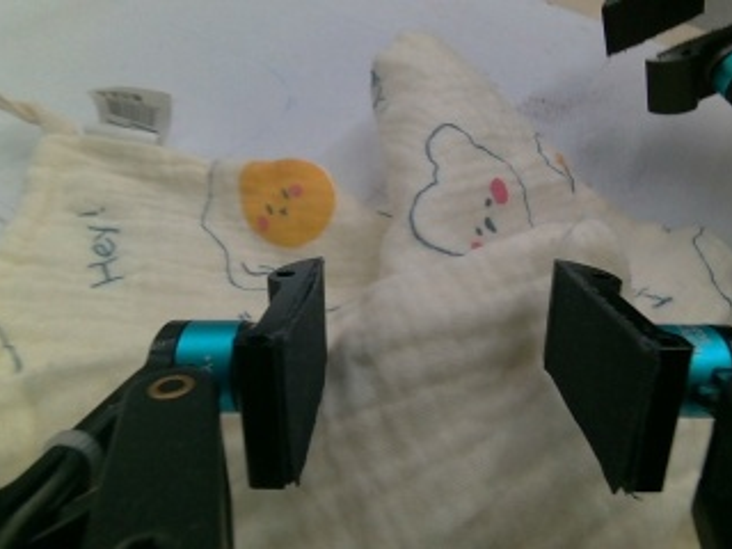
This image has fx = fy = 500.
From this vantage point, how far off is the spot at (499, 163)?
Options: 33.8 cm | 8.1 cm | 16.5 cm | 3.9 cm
16.5 cm
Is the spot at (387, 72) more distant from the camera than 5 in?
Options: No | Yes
Yes
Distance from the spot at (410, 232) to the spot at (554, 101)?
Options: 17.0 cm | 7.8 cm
17.0 cm
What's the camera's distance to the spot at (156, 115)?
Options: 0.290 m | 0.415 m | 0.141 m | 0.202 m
0.202 m
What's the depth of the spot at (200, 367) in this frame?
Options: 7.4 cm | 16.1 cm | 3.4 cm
7.4 cm
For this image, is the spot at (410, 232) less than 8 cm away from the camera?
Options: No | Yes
No
